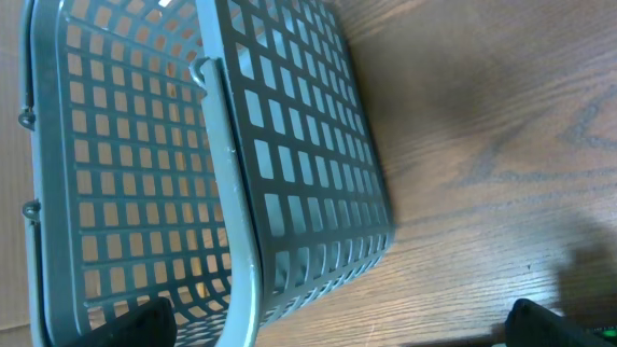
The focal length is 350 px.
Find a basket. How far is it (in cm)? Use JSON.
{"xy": [192, 114], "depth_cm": 44.8}
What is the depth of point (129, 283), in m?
0.31
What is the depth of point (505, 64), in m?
0.36
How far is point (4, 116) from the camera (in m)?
0.48
